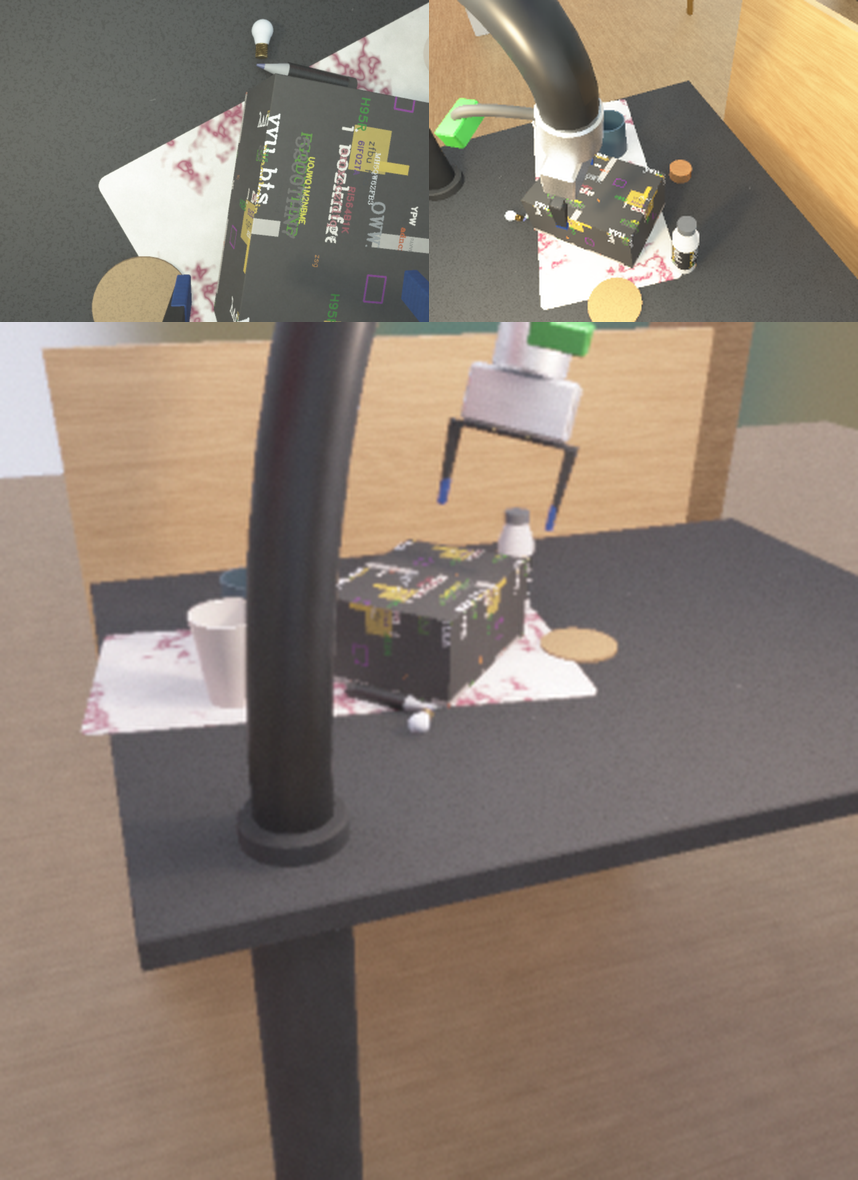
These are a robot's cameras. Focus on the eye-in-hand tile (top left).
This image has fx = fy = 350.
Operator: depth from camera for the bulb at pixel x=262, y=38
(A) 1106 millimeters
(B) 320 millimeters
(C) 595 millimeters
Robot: (B) 320 millimeters
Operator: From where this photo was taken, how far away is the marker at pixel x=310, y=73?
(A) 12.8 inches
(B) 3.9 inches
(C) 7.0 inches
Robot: (A) 12.8 inches
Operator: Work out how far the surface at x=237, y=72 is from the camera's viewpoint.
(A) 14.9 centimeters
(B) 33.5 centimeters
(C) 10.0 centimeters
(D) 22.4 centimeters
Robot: (B) 33.5 centimeters
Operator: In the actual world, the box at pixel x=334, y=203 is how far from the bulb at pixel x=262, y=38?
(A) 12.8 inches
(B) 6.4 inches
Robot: (B) 6.4 inches
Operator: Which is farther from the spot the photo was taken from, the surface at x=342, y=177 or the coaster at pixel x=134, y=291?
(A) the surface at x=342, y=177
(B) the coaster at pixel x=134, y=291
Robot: (B) the coaster at pixel x=134, y=291
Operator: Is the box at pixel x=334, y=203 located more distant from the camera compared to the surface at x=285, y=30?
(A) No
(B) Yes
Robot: (A) No
